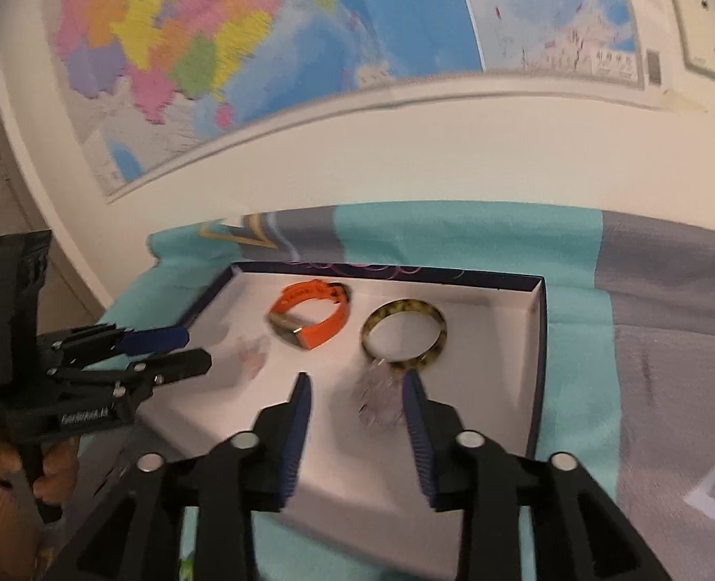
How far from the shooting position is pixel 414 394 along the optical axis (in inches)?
3.93

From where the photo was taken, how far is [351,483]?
0.506ft

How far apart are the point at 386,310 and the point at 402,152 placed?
0.141 metres

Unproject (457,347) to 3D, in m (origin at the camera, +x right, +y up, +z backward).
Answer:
(0.067, -0.037, -0.204)

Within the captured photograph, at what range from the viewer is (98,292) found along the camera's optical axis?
109.4cm

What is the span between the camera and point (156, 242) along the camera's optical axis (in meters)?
0.509

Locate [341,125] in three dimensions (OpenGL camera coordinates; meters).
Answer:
(-0.014, 0.154, -0.270)

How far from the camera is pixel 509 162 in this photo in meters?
0.227

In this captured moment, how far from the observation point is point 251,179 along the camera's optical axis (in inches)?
14.07

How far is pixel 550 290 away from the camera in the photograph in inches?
8.34

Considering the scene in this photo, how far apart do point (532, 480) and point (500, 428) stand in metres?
0.102

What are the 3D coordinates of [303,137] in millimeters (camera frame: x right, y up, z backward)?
(-54, 154, -294)

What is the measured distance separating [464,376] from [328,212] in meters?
0.218

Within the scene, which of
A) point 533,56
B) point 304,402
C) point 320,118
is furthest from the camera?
point 320,118

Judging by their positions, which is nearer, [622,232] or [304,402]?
[304,402]

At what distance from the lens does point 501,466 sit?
6.2cm

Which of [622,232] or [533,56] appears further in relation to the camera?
[622,232]

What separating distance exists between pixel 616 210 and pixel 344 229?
0.262 metres

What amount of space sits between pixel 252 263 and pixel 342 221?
0.333ft

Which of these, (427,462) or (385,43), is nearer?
(427,462)

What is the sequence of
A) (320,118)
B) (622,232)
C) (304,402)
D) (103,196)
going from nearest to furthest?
(304,402) → (622,232) → (320,118) → (103,196)

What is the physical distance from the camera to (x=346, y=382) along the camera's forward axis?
8.19 inches

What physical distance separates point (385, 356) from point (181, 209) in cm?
43.0
